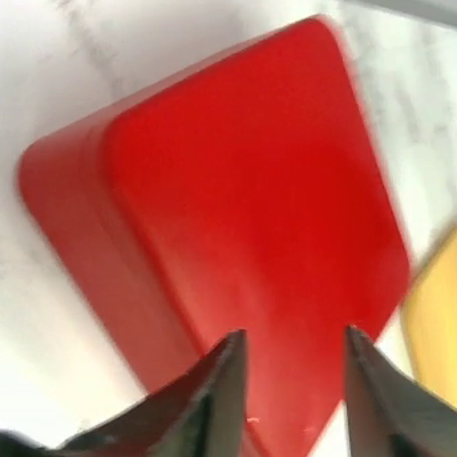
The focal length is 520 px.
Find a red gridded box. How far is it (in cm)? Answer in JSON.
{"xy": [214, 206], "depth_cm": 21.2}
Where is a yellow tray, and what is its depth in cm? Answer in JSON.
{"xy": [447, 314], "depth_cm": 58.3}
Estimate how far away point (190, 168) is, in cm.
20.2
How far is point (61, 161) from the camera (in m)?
0.189
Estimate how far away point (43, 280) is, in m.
0.222
